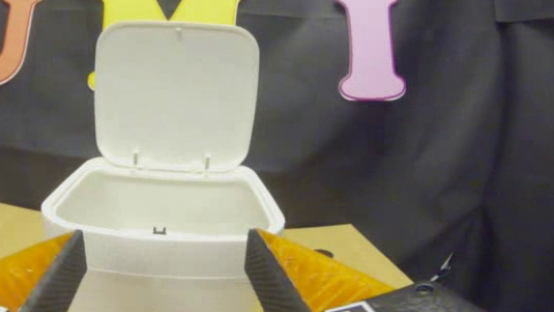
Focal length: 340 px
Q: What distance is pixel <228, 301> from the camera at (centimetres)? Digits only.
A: 27.0
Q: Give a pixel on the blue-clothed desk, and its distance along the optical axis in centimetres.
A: Not in the image.
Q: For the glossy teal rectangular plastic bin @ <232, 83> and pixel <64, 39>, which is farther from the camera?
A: Not in view.
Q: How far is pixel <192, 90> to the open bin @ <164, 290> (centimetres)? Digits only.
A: 25.6
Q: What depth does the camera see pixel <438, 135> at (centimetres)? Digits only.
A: 80.5
